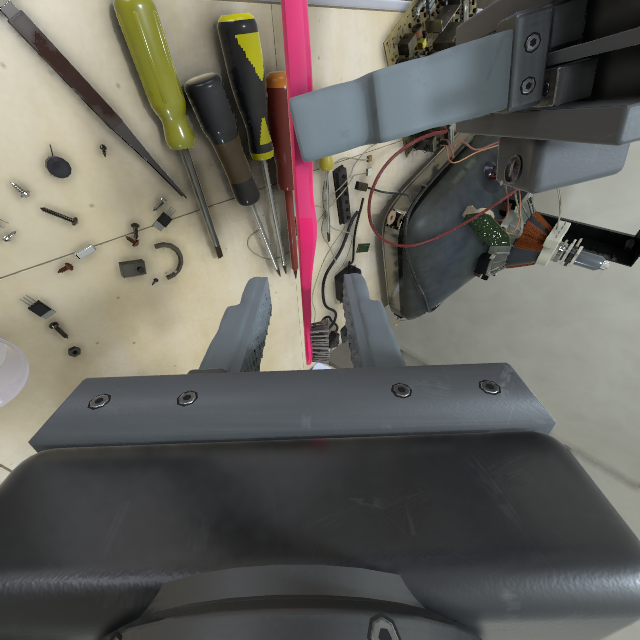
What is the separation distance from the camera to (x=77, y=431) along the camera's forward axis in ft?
0.212

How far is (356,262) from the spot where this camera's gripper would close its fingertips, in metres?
0.475

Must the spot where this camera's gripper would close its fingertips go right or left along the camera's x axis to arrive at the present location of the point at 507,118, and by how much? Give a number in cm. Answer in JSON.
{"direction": "right", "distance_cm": 8.4}

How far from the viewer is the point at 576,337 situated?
160.7 cm

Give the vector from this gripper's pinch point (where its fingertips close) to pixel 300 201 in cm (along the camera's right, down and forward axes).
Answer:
(-0.2, -3.8, -2.8)

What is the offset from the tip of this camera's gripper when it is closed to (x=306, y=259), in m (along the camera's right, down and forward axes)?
(0.000, -0.015, -0.013)

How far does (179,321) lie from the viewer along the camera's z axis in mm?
375

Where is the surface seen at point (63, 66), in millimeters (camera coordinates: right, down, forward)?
(-176, -174, 208)

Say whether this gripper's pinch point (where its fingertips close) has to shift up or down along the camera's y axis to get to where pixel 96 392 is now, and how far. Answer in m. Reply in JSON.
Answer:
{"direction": "down", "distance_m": 0.033}

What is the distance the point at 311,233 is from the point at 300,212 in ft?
0.035

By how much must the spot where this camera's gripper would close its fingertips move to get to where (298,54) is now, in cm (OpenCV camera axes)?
(0.0, -7.8, -5.7)

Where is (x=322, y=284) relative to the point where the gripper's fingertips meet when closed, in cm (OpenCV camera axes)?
(1.2, -5.0, 39.8)

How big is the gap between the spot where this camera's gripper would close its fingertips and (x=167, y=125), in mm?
215

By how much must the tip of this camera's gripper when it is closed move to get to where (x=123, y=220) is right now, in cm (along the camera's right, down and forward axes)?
(-17.5, -7.7, 11.8)

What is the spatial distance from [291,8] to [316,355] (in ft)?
0.493

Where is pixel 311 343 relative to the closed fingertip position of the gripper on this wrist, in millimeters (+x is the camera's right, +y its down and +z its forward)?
(2, 29, 17)

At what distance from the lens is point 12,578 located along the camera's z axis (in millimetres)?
43

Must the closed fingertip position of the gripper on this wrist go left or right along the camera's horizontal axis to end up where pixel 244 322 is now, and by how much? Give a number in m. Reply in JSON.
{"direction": "left", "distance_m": 0.023}

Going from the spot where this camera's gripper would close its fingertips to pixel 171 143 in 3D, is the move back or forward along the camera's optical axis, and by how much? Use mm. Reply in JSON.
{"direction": "forward", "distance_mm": 102}
